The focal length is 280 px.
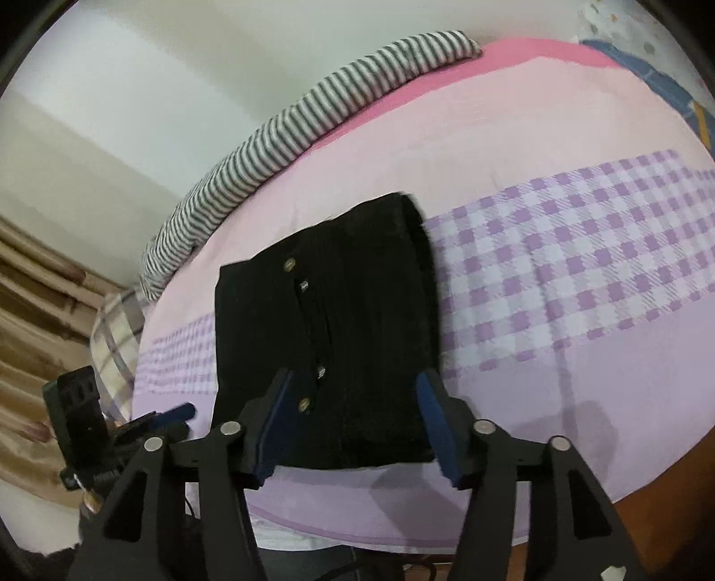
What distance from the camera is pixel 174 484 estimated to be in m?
0.056

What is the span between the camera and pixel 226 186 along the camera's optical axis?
0.449 meters

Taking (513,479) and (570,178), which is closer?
(513,479)

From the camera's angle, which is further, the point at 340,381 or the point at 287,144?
the point at 287,144

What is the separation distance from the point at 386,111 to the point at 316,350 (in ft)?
1.224

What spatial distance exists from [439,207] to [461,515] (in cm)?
24.4

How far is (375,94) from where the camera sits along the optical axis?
36.4 centimetres

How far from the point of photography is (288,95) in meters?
0.443

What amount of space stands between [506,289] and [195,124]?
0.686m

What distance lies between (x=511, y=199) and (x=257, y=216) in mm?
393

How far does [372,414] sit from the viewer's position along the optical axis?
154 millimetres

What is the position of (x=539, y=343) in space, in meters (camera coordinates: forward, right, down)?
(0.146, 0.116, 0.024)

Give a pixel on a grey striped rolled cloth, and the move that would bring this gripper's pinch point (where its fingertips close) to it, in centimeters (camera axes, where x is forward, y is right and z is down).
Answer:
[313,116], offset (25.3, -7.4, -35.2)

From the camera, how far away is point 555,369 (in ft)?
0.440

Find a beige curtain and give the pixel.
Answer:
[36,313]

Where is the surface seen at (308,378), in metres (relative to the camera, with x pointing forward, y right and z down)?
(0.192, -0.035, 0.053)

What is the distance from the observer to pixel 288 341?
0.690 ft

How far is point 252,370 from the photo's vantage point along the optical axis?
23.5 centimetres

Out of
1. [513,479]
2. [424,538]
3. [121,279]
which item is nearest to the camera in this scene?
[513,479]

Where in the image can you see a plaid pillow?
(112, 340)
